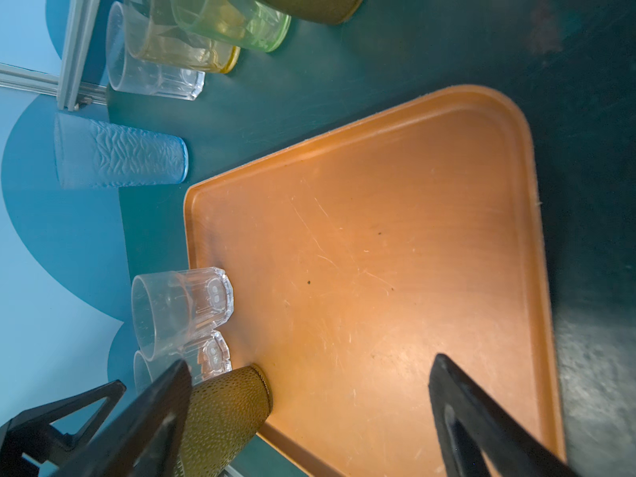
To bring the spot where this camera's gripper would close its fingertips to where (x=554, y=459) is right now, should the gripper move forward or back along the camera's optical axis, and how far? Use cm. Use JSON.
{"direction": "back", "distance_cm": 3.4}

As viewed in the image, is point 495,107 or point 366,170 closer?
point 495,107

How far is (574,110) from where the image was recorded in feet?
0.408

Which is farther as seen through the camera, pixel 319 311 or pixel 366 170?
pixel 319 311

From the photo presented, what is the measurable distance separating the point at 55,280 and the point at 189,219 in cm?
46.4

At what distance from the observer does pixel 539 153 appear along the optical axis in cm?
13.4

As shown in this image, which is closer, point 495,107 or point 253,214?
point 495,107

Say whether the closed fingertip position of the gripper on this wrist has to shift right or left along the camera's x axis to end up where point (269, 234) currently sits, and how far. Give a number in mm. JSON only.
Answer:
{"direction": "left", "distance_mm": 42}

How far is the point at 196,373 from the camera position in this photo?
1.029 feet

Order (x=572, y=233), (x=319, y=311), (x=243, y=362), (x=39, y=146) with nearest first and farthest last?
(x=572, y=233) < (x=319, y=311) < (x=243, y=362) < (x=39, y=146)

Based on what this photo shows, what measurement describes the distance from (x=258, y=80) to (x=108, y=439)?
27.5cm

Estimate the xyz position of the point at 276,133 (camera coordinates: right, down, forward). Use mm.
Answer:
(-41, -96, 251)

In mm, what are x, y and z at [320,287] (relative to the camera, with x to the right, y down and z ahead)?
(2, 37, 231)

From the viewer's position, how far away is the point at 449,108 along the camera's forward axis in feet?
0.498

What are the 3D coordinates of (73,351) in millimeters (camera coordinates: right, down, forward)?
(-550, 237, 589)

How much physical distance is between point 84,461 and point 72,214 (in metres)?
0.758

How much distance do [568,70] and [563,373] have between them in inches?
5.25

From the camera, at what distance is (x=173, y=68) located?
11.53 inches

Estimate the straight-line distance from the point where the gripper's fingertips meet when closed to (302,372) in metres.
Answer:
0.178

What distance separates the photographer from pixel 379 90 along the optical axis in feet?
0.593

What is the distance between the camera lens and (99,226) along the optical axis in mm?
625

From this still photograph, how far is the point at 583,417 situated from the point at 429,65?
0.185 m

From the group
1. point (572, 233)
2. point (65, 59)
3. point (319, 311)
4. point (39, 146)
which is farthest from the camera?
point (39, 146)

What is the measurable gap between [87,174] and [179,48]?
6.97 inches

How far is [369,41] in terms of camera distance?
0.591 ft

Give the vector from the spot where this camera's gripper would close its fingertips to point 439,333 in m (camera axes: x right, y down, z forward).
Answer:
(0.081, 0.010, 0.076)

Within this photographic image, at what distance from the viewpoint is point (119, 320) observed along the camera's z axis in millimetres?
647
